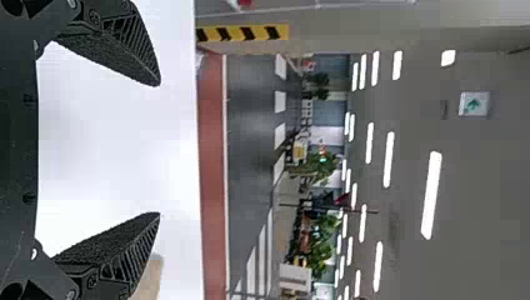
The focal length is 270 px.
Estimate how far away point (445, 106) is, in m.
3.536
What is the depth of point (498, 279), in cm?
241.8
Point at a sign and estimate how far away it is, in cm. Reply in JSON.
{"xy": [474, 100], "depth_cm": 258.7}
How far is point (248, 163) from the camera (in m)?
4.324
